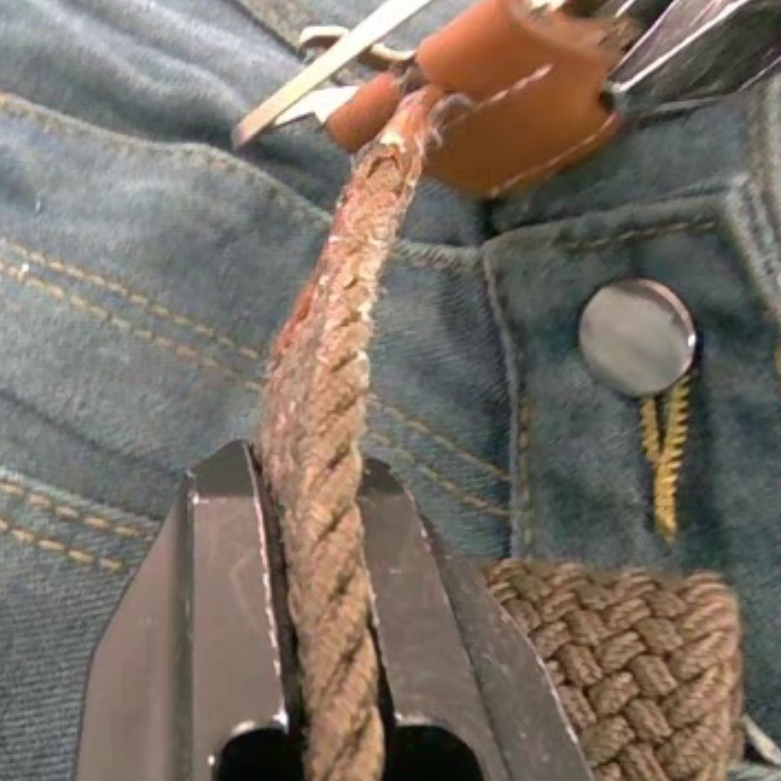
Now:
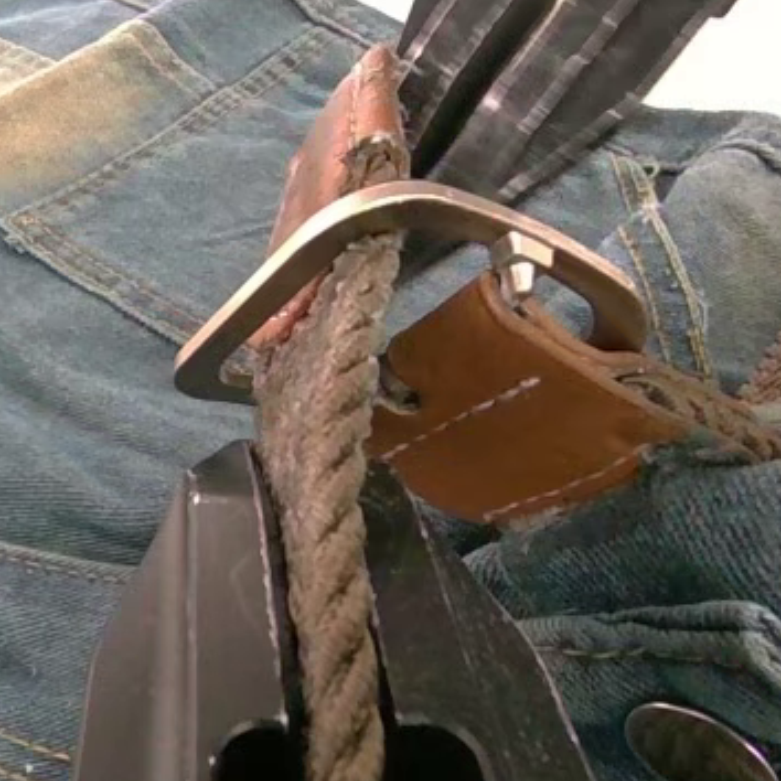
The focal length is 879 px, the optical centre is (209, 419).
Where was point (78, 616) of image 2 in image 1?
[89, 169]
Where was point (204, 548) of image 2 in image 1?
on the gripper
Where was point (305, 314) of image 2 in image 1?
on the gripper
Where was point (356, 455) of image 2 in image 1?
on the gripper
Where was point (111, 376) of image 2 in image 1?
out of view
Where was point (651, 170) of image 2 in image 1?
out of view
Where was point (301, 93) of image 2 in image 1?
out of view
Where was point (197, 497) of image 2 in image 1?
on the gripper
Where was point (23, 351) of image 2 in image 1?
out of view
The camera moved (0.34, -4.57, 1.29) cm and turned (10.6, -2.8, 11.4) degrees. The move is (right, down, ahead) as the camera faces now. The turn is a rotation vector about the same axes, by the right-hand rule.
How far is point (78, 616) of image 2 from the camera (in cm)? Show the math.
Same point in image 1: (89, 169)
Lens distortion: small
Corrected for the turn = (89, 169) rotated by (-10.6, 2.8, -11.4) degrees = (106, 361)
Parallax in y = 361 - 616 = -255 px
Pixels from centre = 361 - 419 = -58 px
Depth = (focal length × move down - pixels from centre × move ahead) / parallax = (879 × (-4.57) - (-58) × 1.29) / (-255) = (-4017.03 - (-74.82)) / (-255) = -3942.21 / (-255) = 15.5 cm
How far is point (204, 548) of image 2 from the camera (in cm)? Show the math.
Same point in image 1: it moves with the camera, so can't triangulate
Depth by eye ≈ 7.0 cm
